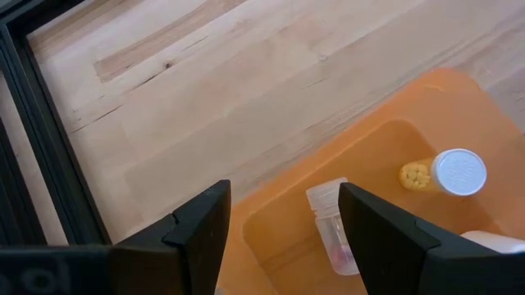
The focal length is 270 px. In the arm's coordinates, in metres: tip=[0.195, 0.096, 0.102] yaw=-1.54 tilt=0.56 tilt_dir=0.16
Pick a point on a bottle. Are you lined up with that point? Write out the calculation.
Bottle: pixel (321, 193)
Going straight down, the gripper lands at: (288, 201)
Error right in the picture: about 0.023 m
Error up in the picture: about 0.005 m
Picture right, in the arm's axes = (cos(yaw), sin(yaw)) = (cos(-1.54), sin(-1.54)) = (0.031, -1.000)
Picture up, in the arm's axes = (-sin(yaw), cos(yaw)) = (1.000, 0.031)
Move = error right * picture right + error up * picture up = 0.023 * (0.031, -1.000) + 0.005 * (1.000, 0.031) = (0.006, -0.023) m
Target = tip + move = (0.195, 0.096) + (0.006, -0.023) = (0.201, 0.073) m
Distance to move = sqrt(0.006^2 + (-0.023)^2) = 0.024 m
Lined up (within 0.02 m)? 0.024 >= 0.02, so no
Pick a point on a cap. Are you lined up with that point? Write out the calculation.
Cap: pixel (458, 166)
Going straight down, the gripper lands at: (288, 201)
Error right in the picture: about 0.096 m
Error up in the picture: about 0.017 m
Picture right, in the arm's axes = (cos(yaw), sin(yaw)) = (cos(-1.54), sin(-1.54)) = (0.031, -1.000)
Picture up, in the arm's axes = (-sin(yaw), cos(yaw)) = (1.000, 0.031)
Move = error right * picture right + error up * picture up = 0.096 * (0.031, -1.000) + 0.017 * (1.000, 0.031) = (0.020, -0.095) m
Target = tip + move = (0.195, 0.096) + (0.020, -0.095) = (0.215, 0.001) m
Distance to move = sqrt(0.020^2 + (-0.095)^2) = 0.097 m
Lined up (within 0.02 m)? 0.097 >= 0.02, so no
